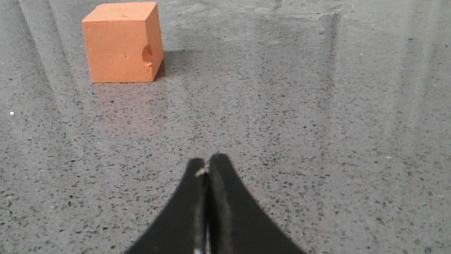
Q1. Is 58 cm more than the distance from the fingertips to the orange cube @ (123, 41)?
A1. Yes

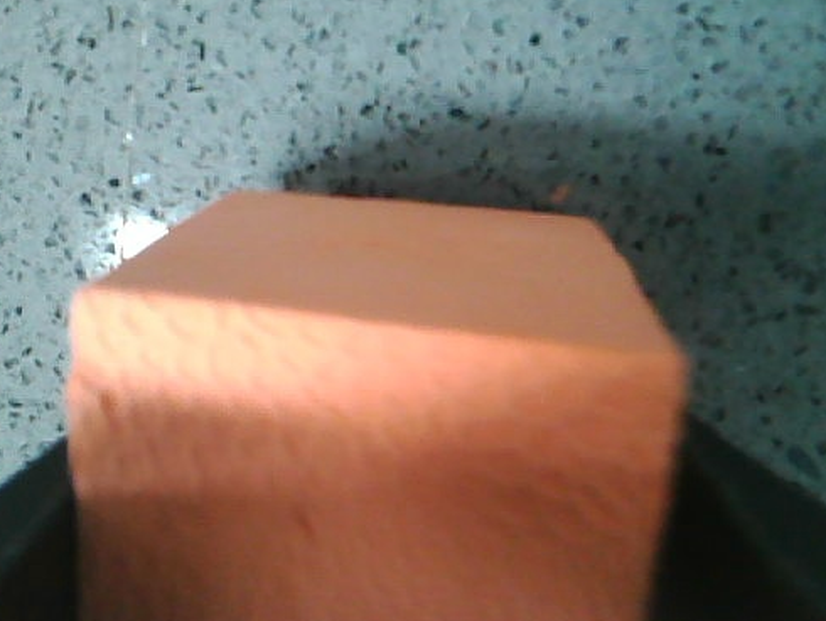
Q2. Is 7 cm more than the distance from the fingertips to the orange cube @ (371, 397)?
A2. Yes

